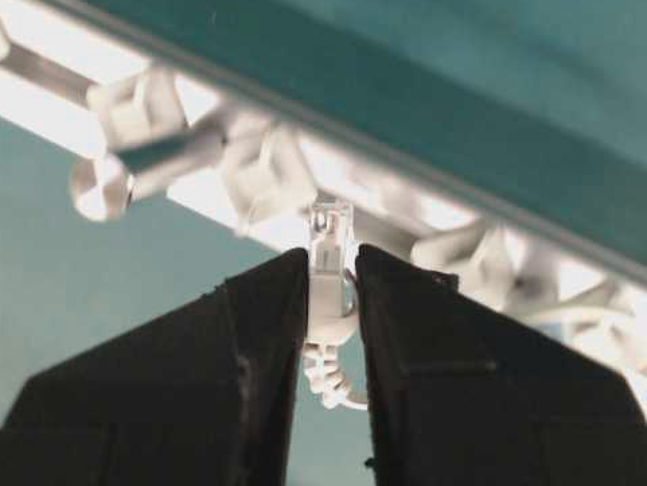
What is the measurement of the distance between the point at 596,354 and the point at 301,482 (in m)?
0.10

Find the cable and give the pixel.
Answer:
(326, 259)

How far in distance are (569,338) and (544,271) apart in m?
0.01

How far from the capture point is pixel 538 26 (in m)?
0.21

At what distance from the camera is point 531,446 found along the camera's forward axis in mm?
76

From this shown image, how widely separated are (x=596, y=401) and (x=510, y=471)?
0.01m

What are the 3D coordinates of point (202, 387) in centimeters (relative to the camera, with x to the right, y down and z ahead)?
(-1.2, 1.4, 8.4)

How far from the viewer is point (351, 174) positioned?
197mm

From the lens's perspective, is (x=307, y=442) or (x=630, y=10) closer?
(x=630, y=10)

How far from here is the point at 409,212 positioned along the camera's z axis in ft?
0.64

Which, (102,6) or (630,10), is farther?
(102,6)

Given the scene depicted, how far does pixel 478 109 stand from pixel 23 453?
0.539 ft

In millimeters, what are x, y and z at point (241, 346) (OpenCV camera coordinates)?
(-9, 11, 96)

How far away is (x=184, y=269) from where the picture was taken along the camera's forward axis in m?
0.24

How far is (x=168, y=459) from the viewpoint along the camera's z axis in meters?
0.07

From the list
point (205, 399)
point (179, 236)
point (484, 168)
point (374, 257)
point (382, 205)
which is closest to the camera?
point (205, 399)

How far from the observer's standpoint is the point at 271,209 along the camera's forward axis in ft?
0.65

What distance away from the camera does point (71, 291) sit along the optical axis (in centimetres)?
25.3
